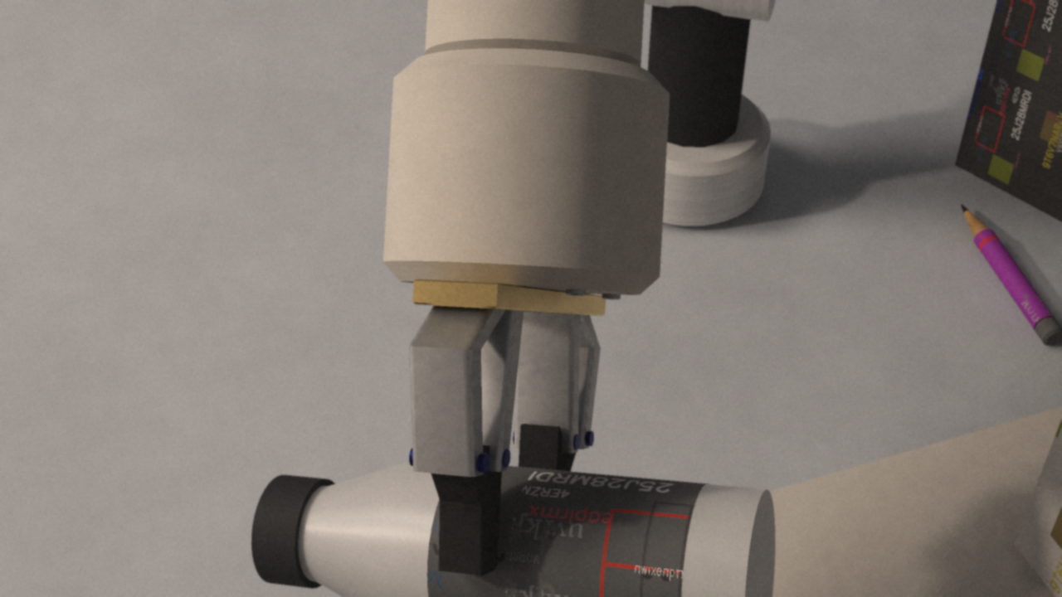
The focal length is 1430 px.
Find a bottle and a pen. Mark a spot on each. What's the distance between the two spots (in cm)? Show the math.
Bottle: at (536, 536), depth ~ 35.1 cm
Pen: at (1015, 281), depth ~ 58.4 cm
Difference across the image ~ 20.7 cm
Depth difference = 58.4 - 35.1 = 23.3 cm
Straight-line distance = sqrt(difference across the image**2 + depth difference**2) = sqrt(20.7**2 + 23.3**2) = 31.2 cm
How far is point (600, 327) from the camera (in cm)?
57.7
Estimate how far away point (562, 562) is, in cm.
34.7
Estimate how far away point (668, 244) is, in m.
0.614
